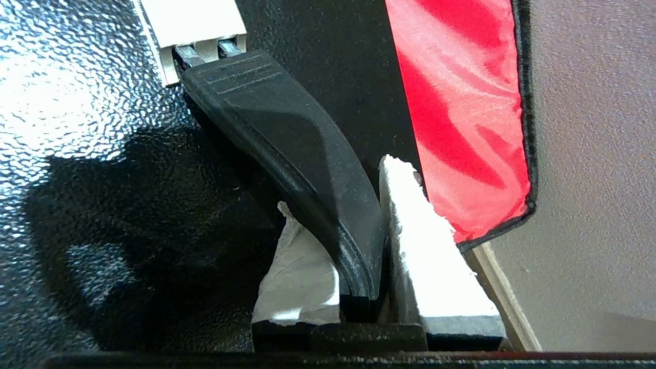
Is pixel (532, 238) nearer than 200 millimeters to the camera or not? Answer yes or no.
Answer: No.
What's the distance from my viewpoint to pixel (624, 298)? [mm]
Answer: 320 millimeters.
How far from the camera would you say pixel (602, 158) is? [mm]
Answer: 259 millimeters.
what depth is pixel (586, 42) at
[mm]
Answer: 224 millimeters.
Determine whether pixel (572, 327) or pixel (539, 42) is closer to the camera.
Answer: Pixel (539, 42).
